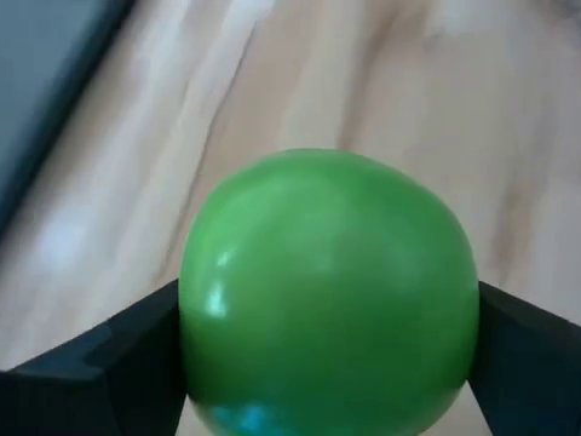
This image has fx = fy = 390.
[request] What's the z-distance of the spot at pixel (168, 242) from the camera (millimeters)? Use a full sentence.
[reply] From the viewpoint of this photo, the spot at pixel (168, 242) is 279 mm away.
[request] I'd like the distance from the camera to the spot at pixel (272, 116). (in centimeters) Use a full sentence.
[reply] Along the camera's viewing axis, the spot at pixel (272, 116) is 30.0 cm out.
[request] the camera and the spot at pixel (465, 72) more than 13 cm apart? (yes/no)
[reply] yes
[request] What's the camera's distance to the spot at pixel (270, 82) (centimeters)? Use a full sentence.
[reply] The spot at pixel (270, 82) sits 31.2 cm from the camera.
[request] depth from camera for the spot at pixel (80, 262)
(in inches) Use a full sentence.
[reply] In camera coordinates, the spot at pixel (80, 262) has a depth of 11.3 in.
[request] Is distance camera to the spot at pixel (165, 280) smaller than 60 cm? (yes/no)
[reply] yes
